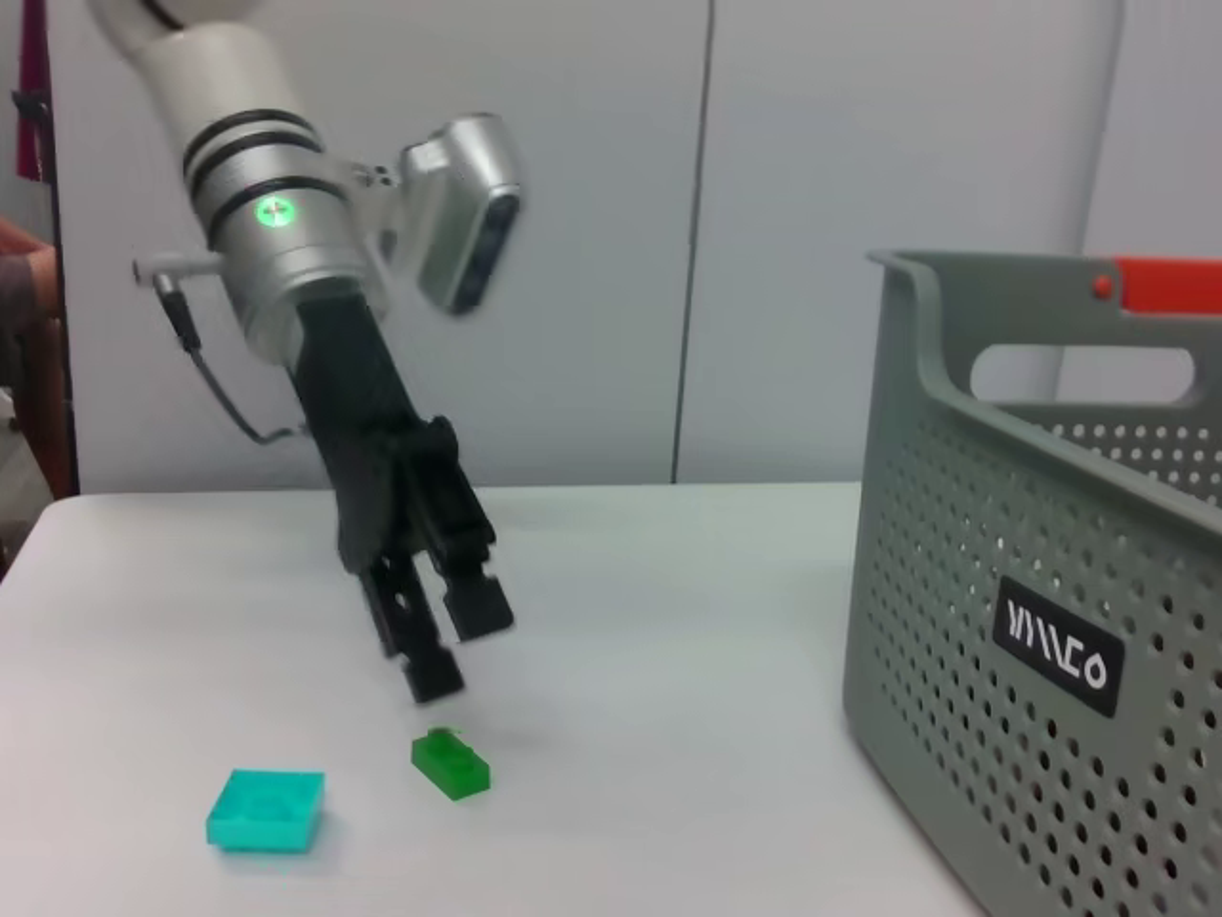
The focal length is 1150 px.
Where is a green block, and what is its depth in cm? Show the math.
Pixel: (451, 759)
Opposite edges: (433, 784), (468, 746)
Size in pixels = sqrt((468 - 433)^2 + (784 - 746)^2) = 52 px
True size ≈ 2.0 cm
Distance = focal length * true size / size in pixels = 1150 * 2.0 / 52 = 44.2 cm
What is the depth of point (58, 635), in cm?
52.3
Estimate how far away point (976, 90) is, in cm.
79.3
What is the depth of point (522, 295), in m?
0.79
